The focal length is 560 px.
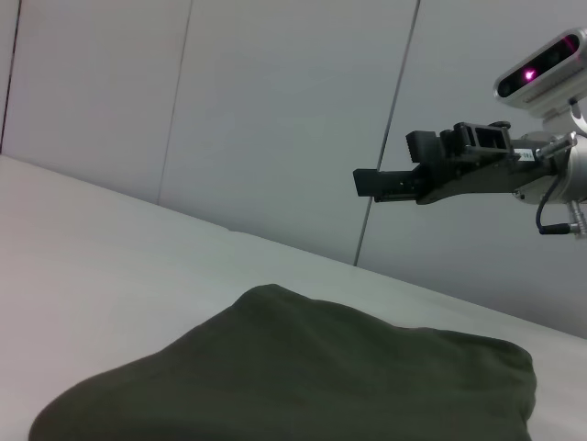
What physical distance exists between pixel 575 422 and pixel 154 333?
33.9cm

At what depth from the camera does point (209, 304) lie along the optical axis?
52.4 cm

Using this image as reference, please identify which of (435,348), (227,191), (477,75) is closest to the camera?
(435,348)

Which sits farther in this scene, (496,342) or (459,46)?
(459,46)

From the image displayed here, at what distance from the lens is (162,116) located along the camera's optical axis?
1017 mm

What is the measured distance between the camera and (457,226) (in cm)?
81.9

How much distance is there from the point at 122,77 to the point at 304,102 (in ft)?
1.212

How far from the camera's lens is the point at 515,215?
0.785 meters

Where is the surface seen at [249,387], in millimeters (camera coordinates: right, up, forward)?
(-23, -97, 332)

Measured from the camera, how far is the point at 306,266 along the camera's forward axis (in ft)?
2.519

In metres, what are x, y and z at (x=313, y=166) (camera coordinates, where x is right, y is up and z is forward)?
(0.041, 0.093, 0.907)

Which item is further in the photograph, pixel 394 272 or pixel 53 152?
pixel 53 152

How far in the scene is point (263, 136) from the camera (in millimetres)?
939

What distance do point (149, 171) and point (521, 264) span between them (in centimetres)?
65.2

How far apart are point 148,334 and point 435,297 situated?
1.469 ft

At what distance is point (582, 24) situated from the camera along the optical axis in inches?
29.06

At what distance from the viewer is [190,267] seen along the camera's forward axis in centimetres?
63.6

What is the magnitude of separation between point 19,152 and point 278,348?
3.165ft

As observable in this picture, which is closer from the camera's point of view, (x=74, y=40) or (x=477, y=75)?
(x=477, y=75)

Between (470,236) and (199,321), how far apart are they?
48.1 centimetres

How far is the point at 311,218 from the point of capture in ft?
2.997

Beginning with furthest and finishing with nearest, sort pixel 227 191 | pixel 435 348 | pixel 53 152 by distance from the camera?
1. pixel 53 152
2. pixel 227 191
3. pixel 435 348

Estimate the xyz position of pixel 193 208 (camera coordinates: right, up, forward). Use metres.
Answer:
(-0.170, 0.028, 1.004)
